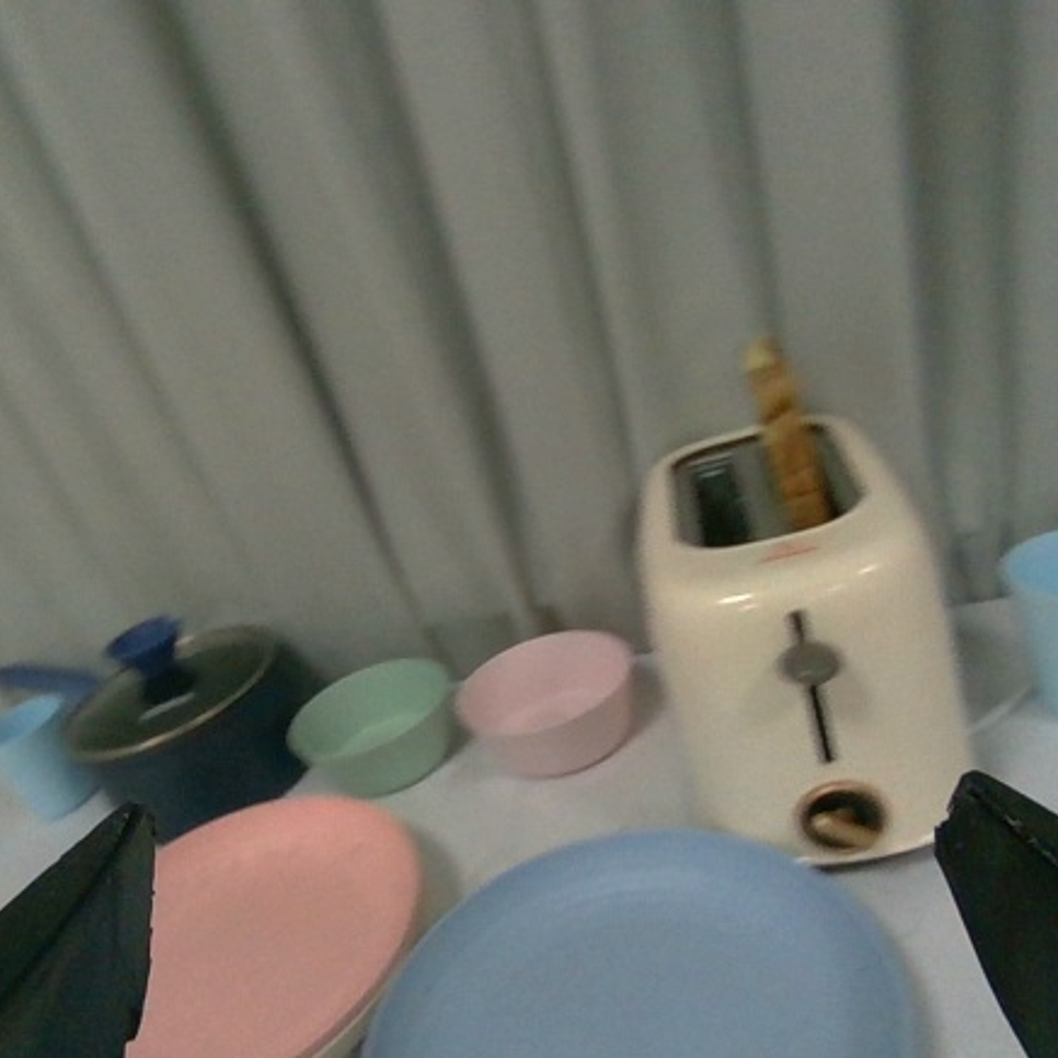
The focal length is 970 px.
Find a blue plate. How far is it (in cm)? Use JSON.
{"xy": [647, 993], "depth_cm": 43.1}
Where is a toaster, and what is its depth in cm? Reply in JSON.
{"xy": [802, 642], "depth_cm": 40.2}
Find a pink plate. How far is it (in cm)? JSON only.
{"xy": [286, 901], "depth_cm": 57.5}
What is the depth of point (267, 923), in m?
0.563
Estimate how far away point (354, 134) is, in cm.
54.6
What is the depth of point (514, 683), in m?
0.678
